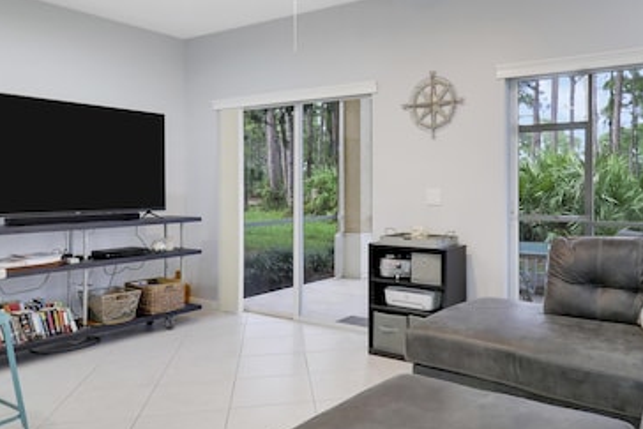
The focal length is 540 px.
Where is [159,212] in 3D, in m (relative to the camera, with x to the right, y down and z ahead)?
(-1.58, -0.01, 5.67)

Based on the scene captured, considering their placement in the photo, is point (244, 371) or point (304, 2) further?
point (304, 2)

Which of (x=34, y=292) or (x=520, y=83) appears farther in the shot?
(x=34, y=292)

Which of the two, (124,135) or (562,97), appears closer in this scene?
(562,97)

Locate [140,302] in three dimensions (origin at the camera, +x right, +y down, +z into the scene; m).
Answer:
(-1.54, 0.77, 4.91)

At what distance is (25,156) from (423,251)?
9.74ft

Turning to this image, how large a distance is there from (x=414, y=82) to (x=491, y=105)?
687 mm

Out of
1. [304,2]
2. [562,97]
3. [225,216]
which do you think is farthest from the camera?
[225,216]

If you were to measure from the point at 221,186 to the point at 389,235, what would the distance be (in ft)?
6.80

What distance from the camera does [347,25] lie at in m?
4.54

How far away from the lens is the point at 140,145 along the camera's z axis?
193 inches

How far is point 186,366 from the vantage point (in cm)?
388

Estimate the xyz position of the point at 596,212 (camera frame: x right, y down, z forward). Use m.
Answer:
(1.89, -0.01, 3.48)

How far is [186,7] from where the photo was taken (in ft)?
15.8

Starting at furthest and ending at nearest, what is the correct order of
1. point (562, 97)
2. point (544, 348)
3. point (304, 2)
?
point (304, 2), point (562, 97), point (544, 348)

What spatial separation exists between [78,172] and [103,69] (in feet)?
3.77

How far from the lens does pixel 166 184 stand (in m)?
5.71

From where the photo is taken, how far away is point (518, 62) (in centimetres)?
362

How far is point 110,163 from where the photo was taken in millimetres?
4723

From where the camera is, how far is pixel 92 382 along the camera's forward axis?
3.62 metres

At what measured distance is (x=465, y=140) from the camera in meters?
3.88

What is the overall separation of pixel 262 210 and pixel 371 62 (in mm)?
1895

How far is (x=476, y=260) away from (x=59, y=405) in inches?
109
